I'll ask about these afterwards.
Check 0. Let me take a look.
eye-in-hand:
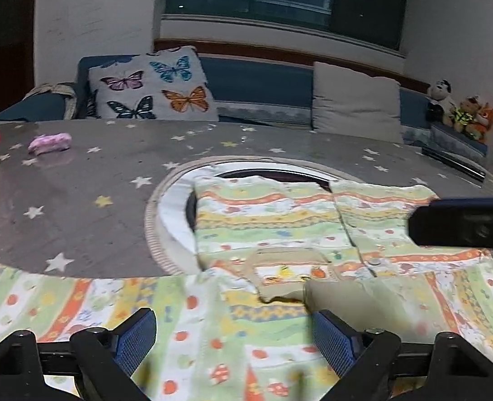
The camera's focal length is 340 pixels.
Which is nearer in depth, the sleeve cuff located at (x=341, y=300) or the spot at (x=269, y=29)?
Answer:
the sleeve cuff located at (x=341, y=300)
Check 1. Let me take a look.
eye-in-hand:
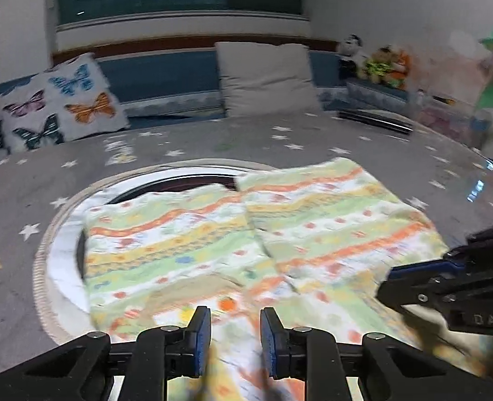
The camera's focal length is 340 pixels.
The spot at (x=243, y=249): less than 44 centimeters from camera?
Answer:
yes
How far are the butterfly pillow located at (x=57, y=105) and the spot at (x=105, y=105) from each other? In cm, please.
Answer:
approx. 23.8 centimeters
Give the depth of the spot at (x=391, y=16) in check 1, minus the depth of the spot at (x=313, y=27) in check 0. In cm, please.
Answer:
-71.0 centimeters
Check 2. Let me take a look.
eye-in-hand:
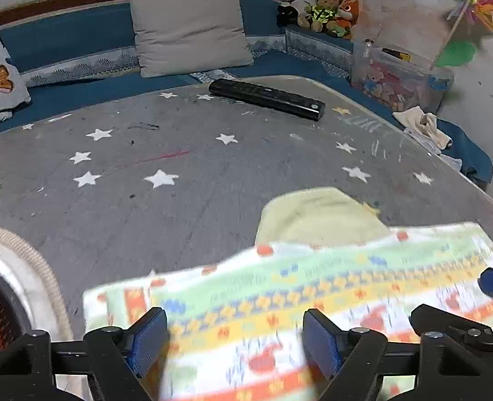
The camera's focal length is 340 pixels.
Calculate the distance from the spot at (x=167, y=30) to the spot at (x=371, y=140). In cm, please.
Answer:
approx. 141.5 centimeters
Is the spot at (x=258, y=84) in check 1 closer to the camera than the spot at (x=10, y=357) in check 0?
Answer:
no
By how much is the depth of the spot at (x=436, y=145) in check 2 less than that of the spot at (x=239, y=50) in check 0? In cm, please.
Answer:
105.1 centimeters
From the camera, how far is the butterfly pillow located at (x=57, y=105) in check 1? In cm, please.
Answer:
approx. 135.9 centimeters
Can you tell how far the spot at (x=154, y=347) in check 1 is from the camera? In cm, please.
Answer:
approx. 8.4 centimeters
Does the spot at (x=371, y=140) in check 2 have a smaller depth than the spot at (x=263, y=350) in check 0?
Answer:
no
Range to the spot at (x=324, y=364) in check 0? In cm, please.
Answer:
approx. 17.7 centimeters
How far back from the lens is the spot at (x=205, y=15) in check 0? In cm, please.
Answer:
approx. 229.9 centimeters
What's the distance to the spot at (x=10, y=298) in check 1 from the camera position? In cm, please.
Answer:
approx. 21.3 centimeters
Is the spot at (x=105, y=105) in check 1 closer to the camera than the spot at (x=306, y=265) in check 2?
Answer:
no
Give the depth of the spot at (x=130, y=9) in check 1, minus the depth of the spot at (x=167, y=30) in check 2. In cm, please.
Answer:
73.9 centimeters
